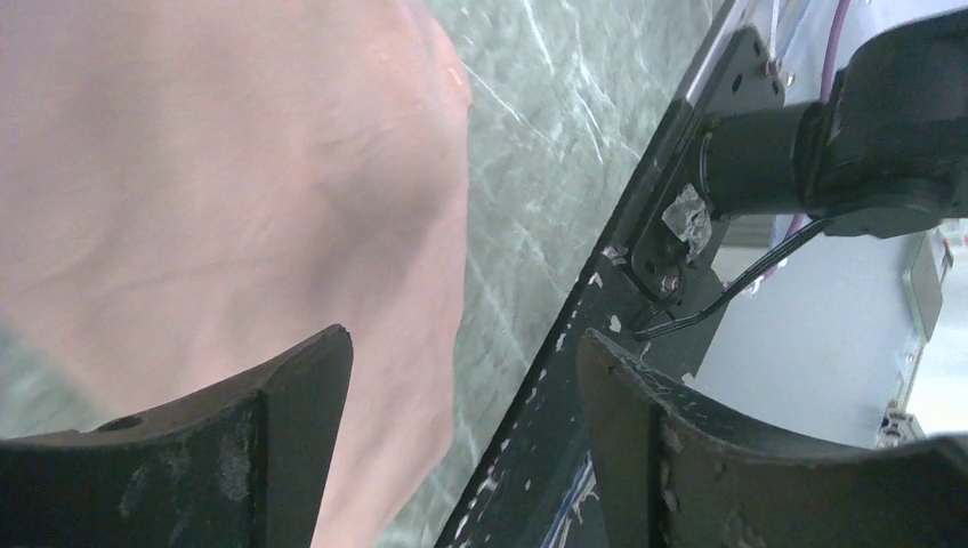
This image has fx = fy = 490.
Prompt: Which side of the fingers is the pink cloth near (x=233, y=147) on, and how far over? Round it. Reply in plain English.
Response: The side-to-side move that centers the gripper on the pink cloth is 8 cm left.

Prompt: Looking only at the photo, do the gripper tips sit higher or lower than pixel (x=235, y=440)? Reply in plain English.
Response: In the photo, the gripper tips appear higher than pixel (x=235, y=440).

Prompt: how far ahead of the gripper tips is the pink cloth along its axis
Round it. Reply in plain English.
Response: The along-axis distance from the fingertips to the pink cloth works out to 6 cm.

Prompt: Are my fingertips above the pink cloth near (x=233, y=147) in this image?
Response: No.

